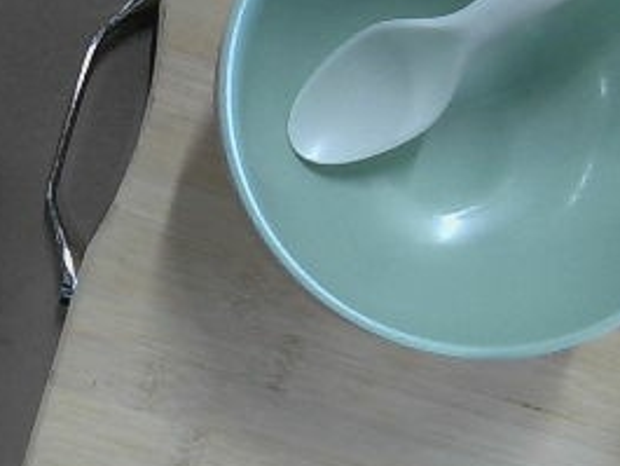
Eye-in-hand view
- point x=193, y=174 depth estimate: 345 millimetres.
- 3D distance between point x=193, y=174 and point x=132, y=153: 23 millimetres.
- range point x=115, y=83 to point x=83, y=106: 13 millimetres.
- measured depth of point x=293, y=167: 322 millimetres.
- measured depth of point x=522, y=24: 304 millimetres.
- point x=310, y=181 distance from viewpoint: 324 millimetres.
